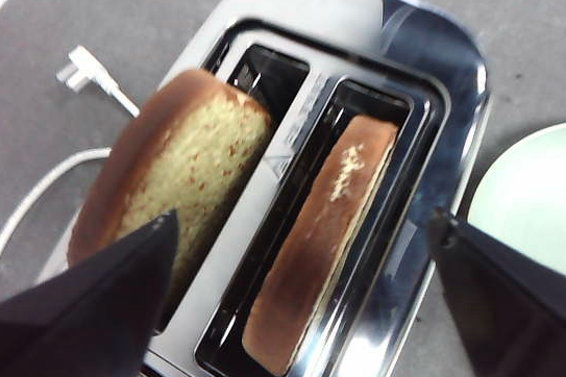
[request] what's the side-to-side gap from the fingers to the plate @ (551,198)
Measure in cm.
[reply] right 18.6 cm
[request] how far from the bread @ (301,273) are the gripper tips right now
Measure in cm.
[reply] around 3.3 cm
[request] Tell me the along-axis distance from the gripper's tips to the plate @ (551,198). Measure in cm.
[reply] around 20.1 cm
